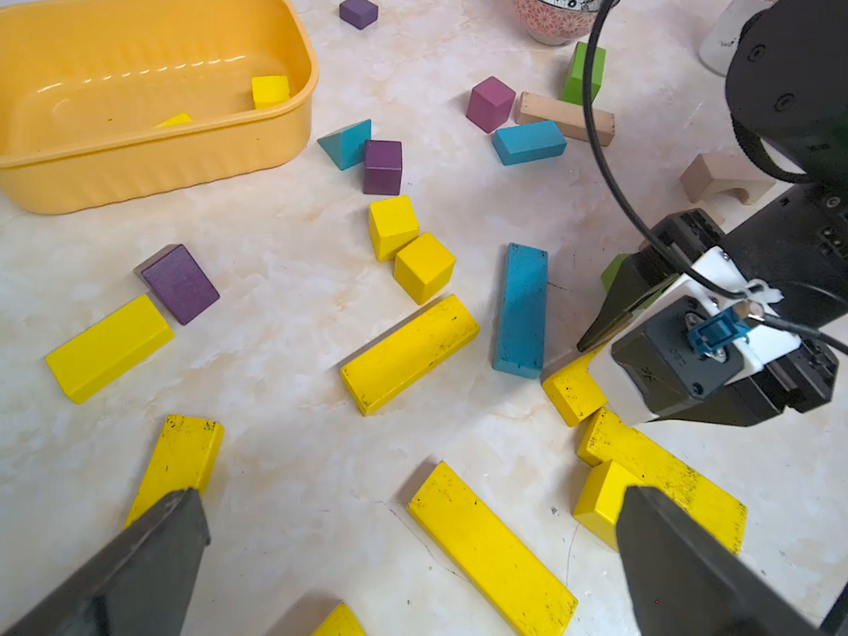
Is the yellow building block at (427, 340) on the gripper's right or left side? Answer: right
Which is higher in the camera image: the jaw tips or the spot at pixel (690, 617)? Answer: the jaw tips
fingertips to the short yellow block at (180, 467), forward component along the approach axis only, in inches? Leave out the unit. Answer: 4.2
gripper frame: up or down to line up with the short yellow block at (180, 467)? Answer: down
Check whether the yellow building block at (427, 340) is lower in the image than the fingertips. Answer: no
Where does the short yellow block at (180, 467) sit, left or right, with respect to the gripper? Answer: left
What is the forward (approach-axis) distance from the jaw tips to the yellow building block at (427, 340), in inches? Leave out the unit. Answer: 7.0
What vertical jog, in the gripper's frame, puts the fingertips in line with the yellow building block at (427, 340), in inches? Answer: 3.5 down
